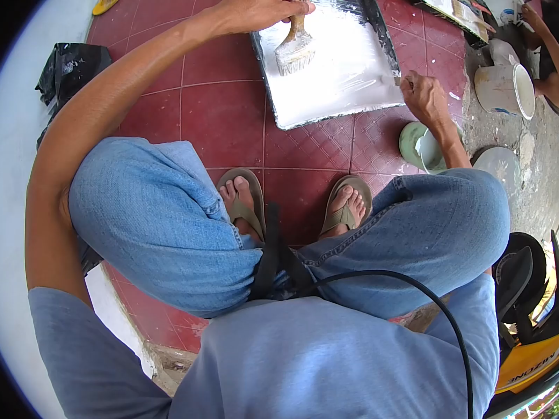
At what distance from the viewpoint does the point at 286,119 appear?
37.6 cm

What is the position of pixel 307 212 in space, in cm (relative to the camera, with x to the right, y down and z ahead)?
(6.8, 0.8, 51.8)

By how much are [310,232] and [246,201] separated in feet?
0.60

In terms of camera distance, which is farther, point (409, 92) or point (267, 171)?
point (267, 171)

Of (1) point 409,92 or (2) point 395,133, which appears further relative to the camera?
(2) point 395,133

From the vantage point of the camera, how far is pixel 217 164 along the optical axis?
1.542 ft

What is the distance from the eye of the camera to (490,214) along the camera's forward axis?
10.3 centimetres

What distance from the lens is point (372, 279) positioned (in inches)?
8.05

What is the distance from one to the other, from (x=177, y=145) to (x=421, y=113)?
353 millimetres

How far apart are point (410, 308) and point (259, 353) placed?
0.559 feet

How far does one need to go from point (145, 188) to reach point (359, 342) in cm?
23.4

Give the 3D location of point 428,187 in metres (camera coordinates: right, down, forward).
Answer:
(0.132, -0.020, 0.157)

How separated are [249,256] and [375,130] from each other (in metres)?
0.40

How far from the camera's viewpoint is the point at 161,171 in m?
0.17

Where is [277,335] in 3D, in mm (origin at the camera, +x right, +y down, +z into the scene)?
(-4, 121, 181)

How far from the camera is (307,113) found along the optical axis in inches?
15.05

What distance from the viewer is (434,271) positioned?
148 mm

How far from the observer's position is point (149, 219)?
0.14 m

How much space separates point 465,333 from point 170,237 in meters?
0.31

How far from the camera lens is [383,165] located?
0.47 metres
